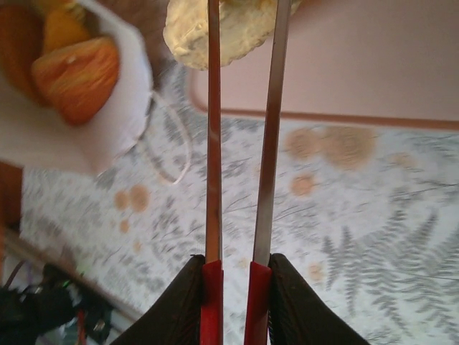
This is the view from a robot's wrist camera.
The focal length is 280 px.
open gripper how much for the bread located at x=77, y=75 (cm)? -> 10.7 cm, roughly.
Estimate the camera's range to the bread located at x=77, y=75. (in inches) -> Its depth is about 14.5 in.
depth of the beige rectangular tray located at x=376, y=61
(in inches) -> It's about 8.8 in away.
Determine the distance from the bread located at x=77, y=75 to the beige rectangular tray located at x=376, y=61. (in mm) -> Close to 355 mm.
